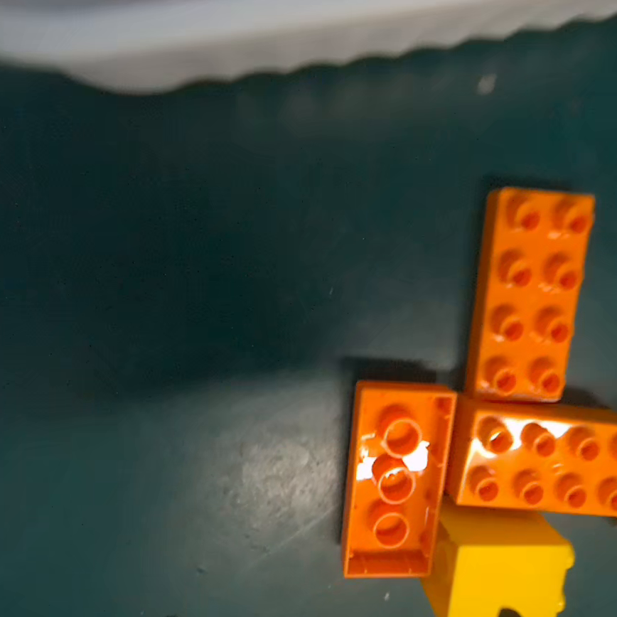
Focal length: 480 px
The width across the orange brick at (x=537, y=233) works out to 0.035 m.
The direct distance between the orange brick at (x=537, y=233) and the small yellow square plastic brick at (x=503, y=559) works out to 0.099 m.
